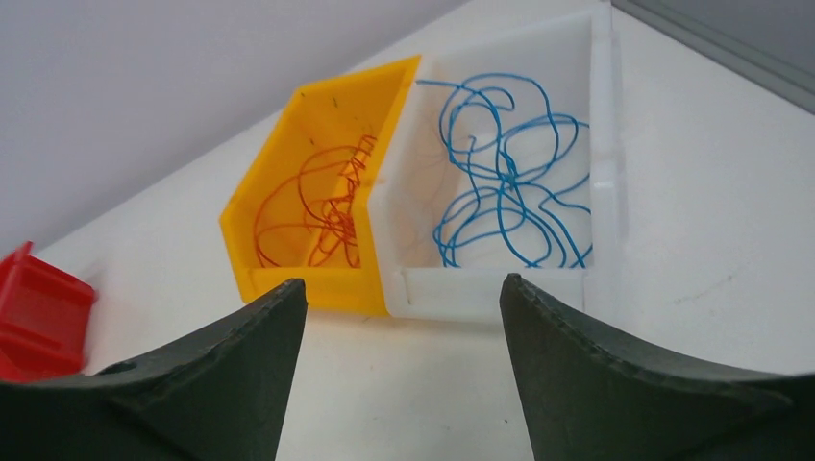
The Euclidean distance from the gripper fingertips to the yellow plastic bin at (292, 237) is 19.6 cm.
